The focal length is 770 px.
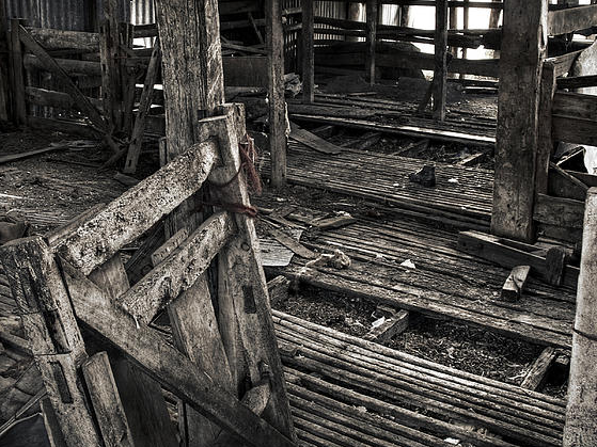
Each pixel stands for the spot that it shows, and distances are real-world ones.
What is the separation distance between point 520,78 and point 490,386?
3.05 m

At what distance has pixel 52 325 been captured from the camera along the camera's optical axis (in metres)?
2.46

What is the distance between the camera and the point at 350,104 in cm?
1337

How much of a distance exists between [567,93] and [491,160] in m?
3.69

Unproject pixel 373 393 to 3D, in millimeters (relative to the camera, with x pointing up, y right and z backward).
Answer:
(-1077, 470, -5003)

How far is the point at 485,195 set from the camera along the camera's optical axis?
8.57m

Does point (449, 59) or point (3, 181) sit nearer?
point (3, 181)

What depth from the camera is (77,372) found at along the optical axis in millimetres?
2540

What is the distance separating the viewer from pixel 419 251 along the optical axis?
728 centimetres

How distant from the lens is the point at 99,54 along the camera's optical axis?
10547 mm

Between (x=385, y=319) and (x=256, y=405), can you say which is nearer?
(x=256, y=405)

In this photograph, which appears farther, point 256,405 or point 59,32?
point 59,32

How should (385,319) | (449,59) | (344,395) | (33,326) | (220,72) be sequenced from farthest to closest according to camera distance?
(449,59) > (385,319) > (344,395) > (220,72) > (33,326)

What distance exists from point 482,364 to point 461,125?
690cm

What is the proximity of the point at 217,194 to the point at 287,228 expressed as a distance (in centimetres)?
418

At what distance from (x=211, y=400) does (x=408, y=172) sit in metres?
6.80

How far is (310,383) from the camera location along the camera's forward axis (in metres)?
5.04

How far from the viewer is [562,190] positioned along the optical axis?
688cm

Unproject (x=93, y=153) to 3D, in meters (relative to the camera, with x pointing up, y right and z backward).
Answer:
(0.98, -2.85, -10.53)

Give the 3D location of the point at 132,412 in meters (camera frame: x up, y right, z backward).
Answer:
(-0.74, -0.65, -3.01)

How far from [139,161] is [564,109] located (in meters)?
5.31

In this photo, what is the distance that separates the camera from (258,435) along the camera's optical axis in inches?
140

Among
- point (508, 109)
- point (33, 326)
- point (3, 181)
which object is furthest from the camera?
point (3, 181)
